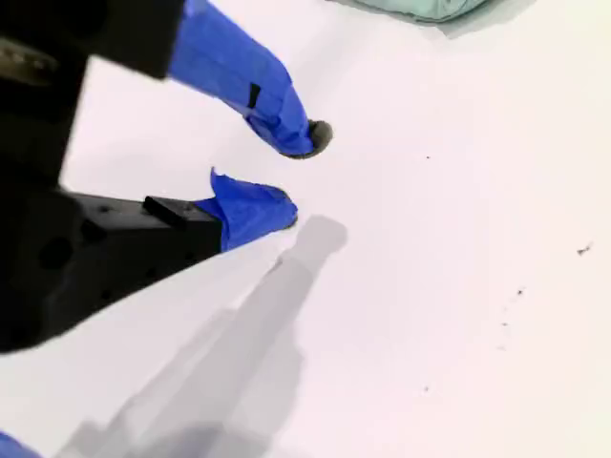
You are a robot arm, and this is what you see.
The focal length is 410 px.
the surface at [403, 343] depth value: 12.7 centimeters.
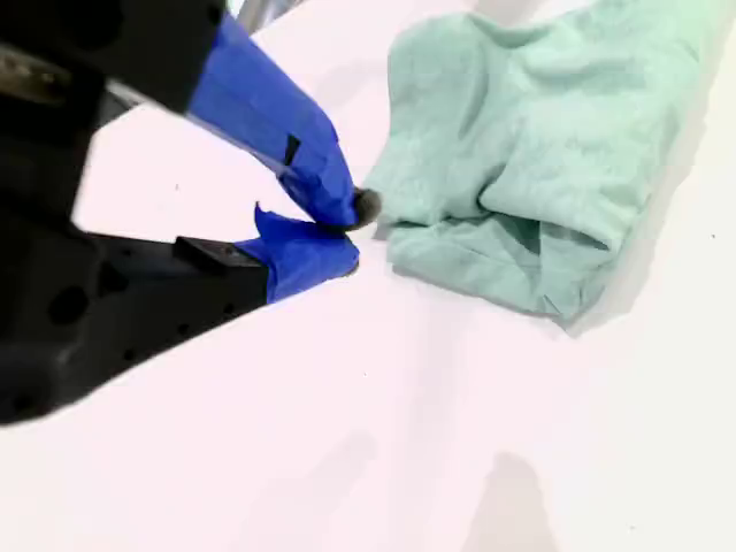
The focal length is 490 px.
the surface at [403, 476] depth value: 19.6 centimeters.
